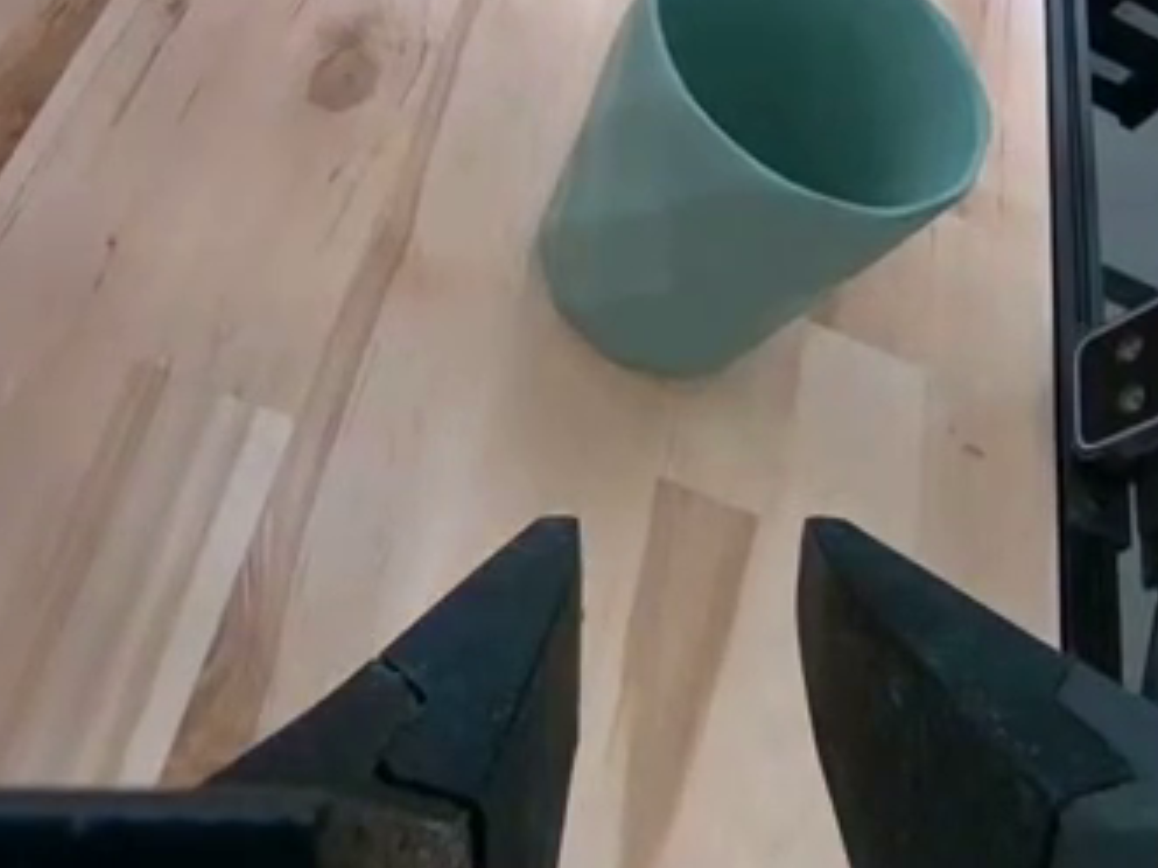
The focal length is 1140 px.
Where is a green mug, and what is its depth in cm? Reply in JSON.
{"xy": [785, 134], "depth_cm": 32.2}
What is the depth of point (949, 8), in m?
0.46
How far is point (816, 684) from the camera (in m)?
0.10
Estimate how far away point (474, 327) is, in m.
0.31
